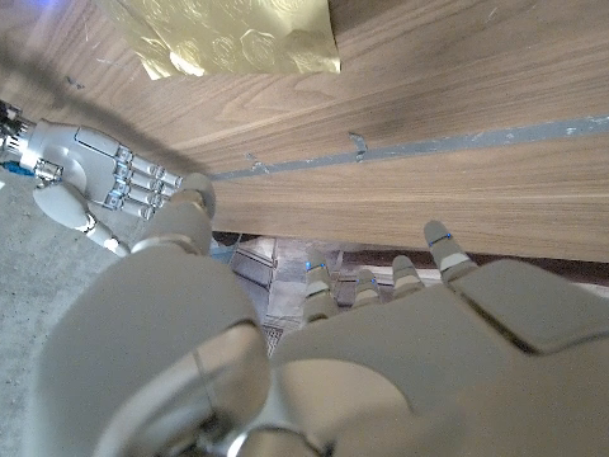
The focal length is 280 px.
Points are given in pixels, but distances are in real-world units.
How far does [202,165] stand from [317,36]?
324mm

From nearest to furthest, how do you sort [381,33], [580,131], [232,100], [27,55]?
[381,33] → [580,131] → [232,100] → [27,55]

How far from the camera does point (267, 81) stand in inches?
10.38

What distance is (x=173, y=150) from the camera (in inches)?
17.87

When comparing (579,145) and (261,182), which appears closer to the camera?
(579,145)

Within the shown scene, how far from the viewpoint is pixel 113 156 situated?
385 mm

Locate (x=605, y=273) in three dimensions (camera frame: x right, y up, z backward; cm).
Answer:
(38.8, -5.4, -35.8)

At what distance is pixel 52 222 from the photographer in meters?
0.728

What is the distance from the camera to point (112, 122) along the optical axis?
43.3 centimetres

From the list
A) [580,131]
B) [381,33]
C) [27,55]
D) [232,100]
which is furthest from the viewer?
[27,55]

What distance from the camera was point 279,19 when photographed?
7.96 inches

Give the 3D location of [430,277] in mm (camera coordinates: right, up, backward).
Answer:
(213, -76, -473)

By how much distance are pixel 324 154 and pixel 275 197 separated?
7.15 inches

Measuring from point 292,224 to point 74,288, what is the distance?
0.629 m

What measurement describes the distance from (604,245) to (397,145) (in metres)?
0.282

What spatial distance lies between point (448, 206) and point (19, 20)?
50.2cm

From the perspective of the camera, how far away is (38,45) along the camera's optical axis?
31.7 cm

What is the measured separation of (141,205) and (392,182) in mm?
349

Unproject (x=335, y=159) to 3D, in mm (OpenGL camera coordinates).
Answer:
(37, 76, -339)

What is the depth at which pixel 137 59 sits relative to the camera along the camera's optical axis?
11.42 inches

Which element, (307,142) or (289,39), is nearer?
(289,39)

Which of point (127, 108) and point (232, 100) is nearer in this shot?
point (232, 100)

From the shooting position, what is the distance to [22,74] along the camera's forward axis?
1.268 feet
